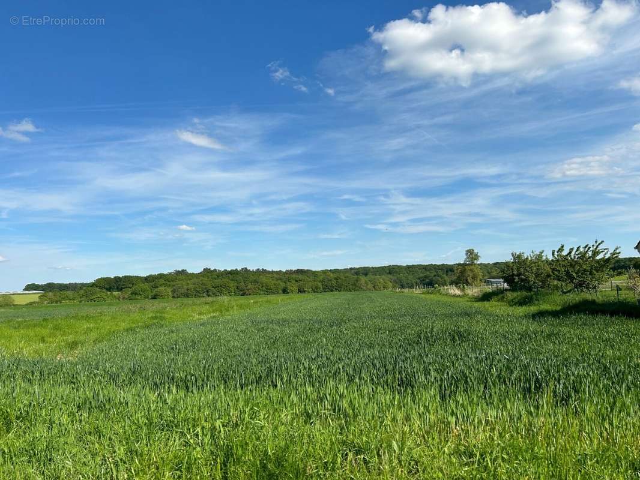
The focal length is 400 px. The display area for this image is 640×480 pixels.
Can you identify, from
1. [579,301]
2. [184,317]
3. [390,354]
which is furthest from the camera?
[184,317]

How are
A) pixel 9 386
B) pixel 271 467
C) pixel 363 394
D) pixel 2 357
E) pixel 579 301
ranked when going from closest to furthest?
pixel 271 467 → pixel 363 394 → pixel 9 386 → pixel 2 357 → pixel 579 301

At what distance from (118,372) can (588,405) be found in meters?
7.73

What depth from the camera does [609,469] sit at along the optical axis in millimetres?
3441

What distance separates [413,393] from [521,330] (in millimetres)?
8205

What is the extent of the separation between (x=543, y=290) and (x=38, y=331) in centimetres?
3118

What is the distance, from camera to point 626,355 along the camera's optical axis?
7539 mm

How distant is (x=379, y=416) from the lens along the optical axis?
185 inches

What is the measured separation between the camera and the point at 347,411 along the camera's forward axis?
193 inches

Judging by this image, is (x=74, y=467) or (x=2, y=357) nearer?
(x=74, y=467)

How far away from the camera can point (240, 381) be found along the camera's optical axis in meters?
6.77

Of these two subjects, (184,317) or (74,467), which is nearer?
(74,467)

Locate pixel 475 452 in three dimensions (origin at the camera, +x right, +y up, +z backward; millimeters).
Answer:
(1486, -2037, -3820)

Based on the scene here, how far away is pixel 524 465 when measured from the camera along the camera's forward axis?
3510 mm

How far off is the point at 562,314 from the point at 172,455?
19143 millimetres

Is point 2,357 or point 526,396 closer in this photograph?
point 526,396

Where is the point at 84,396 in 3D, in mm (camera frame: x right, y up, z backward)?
(-3474, -2306, -5883)

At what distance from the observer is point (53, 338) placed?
18000 mm

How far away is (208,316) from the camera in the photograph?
106ft

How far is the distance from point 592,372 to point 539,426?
7.55ft

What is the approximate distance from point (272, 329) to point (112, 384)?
1026 centimetres

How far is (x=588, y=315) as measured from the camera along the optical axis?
53.5 feet

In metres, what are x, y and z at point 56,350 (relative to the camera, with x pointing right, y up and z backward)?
(-9.49, -3.99, -14.38)
